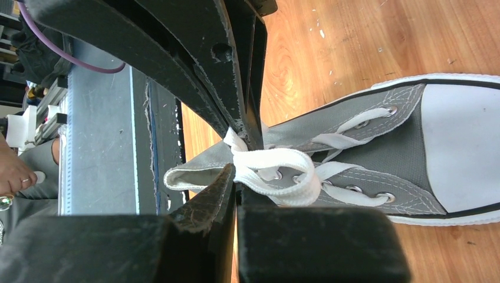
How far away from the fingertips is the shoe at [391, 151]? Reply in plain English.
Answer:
The gap is 8.7 cm.
